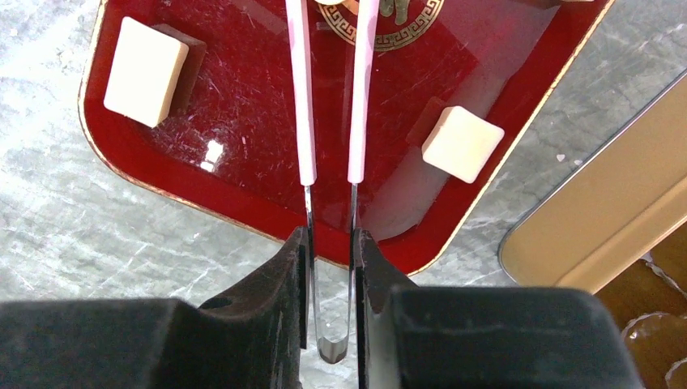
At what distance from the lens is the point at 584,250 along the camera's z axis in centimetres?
15.1

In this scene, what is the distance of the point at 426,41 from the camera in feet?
0.498

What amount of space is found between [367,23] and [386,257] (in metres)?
0.112

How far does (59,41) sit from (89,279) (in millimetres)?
120

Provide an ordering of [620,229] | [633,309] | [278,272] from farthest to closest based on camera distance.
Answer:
[633,309] > [620,229] > [278,272]

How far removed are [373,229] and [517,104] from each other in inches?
3.56

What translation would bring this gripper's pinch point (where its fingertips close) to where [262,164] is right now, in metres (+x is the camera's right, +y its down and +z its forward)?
(-0.036, -0.032, 0.019)

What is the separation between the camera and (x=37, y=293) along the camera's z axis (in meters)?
0.189

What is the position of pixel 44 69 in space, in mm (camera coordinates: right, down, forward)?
(-130, -53, 149)

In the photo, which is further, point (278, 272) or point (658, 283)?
point (658, 283)

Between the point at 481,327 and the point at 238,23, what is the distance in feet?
0.498

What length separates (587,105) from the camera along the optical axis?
170 millimetres

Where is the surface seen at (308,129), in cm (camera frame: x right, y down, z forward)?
(-1.6, -2.4, 13.3)

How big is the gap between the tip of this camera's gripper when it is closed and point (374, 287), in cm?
6.7

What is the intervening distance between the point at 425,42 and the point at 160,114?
115 millimetres

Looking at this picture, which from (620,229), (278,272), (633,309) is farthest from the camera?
(633,309)

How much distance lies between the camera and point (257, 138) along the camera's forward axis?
6.43 inches

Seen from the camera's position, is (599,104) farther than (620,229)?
Yes

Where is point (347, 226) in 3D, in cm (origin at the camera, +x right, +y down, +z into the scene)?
(-0.1, 1.8, 18.4)

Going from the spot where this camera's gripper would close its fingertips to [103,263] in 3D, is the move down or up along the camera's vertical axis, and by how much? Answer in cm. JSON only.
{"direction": "down", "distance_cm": 1.9}

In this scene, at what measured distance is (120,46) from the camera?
13.0 cm

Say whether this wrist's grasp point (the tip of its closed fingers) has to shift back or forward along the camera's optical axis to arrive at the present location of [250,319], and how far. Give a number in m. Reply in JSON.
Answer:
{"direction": "back", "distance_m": 0.103}

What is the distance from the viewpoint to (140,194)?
0.565 ft

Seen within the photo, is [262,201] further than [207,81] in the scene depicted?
Yes

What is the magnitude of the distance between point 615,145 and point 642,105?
0.075ft

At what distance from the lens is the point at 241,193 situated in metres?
0.171

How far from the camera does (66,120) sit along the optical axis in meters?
0.157
